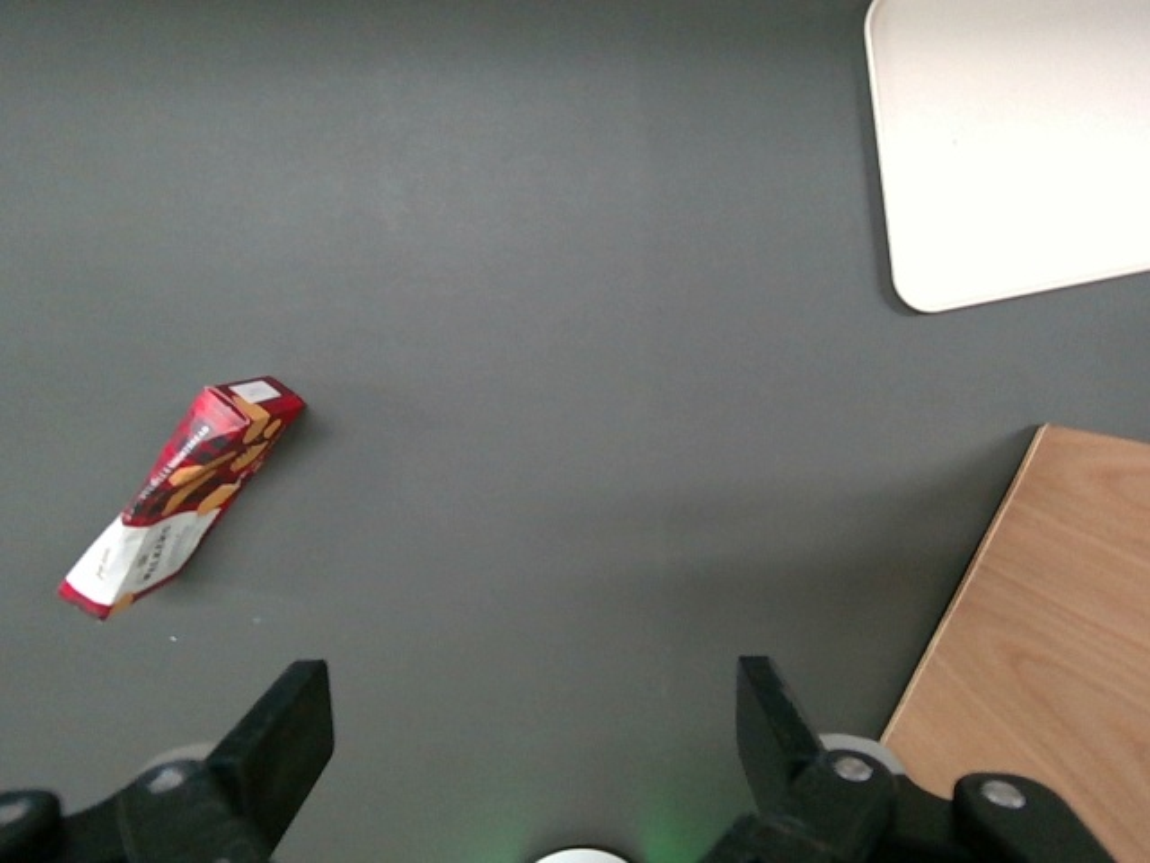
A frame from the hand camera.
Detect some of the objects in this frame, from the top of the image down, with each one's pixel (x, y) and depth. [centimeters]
1. white tray: [1014, 135], 57.7 cm
2. red snack box: [229, 432], 51.5 cm
3. light wooden board: [1037, 666], 53.3 cm

